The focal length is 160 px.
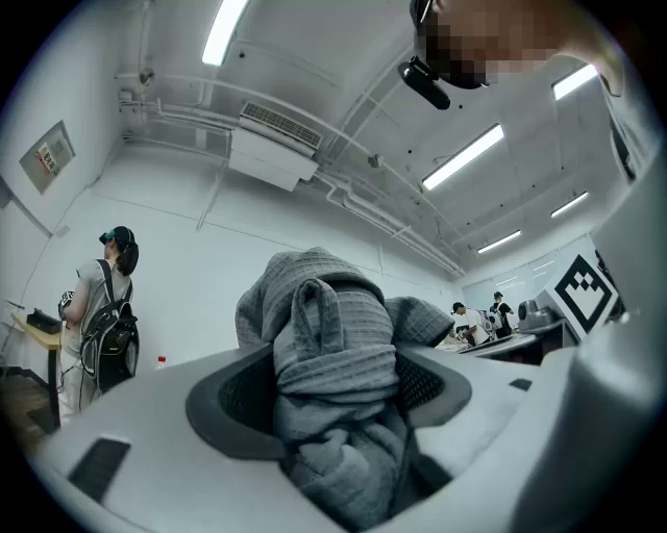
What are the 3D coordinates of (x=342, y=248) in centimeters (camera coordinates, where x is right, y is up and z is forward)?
(14.7, 28.0, 240.1)

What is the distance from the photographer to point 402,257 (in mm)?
3289

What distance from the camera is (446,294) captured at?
4.126 meters

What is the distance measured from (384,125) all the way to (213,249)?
2.751 meters

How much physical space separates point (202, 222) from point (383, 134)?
8.817 feet

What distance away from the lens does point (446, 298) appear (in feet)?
13.159

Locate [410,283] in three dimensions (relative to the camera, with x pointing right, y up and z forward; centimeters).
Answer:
(161.7, -36.2, 309.6)

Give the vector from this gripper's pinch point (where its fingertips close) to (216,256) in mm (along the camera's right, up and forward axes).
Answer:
(-1183, 153, 1271)

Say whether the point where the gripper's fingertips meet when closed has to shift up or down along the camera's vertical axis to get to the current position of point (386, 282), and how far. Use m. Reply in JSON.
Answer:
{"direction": "down", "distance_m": 0.230}

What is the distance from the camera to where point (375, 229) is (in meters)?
3.092

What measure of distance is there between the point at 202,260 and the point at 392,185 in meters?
3.264

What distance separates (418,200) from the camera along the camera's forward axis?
310.2 cm

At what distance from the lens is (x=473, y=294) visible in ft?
13.239

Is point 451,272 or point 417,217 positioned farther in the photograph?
point 451,272

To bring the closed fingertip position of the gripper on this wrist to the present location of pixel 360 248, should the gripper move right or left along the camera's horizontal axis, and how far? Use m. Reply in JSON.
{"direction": "right", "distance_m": 0.453}

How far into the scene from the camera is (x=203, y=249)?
1.326m

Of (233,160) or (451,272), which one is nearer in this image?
(233,160)

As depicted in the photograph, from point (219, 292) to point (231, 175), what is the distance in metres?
1.623

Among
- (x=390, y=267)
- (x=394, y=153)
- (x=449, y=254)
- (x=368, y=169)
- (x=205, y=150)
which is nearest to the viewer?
(x=205, y=150)

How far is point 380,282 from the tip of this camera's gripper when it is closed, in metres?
2.604

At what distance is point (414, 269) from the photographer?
3414mm

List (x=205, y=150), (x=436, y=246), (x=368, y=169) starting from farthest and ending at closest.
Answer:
(x=436, y=246) → (x=368, y=169) → (x=205, y=150)

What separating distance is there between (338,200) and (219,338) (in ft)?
7.010

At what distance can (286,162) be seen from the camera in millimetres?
1591

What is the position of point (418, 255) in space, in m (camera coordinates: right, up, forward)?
(2.219, 0.283, 3.791)

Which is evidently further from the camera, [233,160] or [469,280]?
[469,280]

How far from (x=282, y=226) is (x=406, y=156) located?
2312mm
